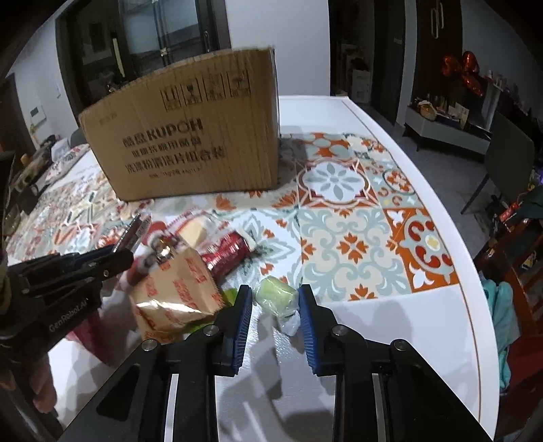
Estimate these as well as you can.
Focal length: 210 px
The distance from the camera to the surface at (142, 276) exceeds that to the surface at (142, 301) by 61 mm.
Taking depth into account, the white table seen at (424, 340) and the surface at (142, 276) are 252 mm apart.
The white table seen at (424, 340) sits 114 mm from the camera.
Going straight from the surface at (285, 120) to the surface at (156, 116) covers 282 mm.
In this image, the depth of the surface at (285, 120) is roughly 373 mm.
